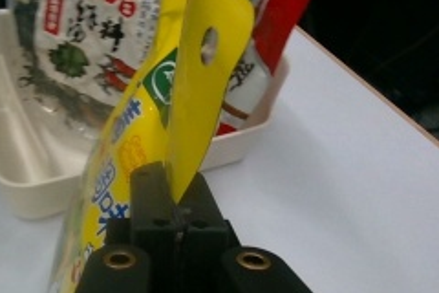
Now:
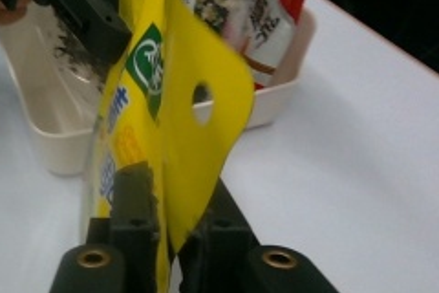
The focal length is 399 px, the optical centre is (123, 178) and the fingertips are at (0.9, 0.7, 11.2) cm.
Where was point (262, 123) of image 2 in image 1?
[234, 160]
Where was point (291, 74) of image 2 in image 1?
[263, 117]
